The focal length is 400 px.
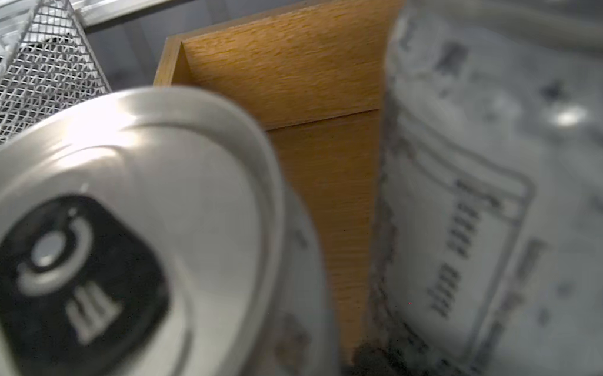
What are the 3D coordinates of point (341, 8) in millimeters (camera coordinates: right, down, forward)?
(21, -97, 232)

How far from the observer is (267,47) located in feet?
0.787

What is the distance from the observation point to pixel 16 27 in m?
0.188

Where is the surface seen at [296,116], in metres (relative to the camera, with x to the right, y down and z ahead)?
(-0.006, -0.046, 0.277)

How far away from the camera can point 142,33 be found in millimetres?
231

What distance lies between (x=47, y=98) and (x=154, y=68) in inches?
3.85

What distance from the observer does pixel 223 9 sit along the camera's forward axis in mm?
230

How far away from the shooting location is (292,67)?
251mm

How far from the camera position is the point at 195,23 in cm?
23.3

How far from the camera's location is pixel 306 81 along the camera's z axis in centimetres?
26.0

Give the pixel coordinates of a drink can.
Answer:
(52,289)

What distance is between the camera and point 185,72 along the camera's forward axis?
0.739 ft
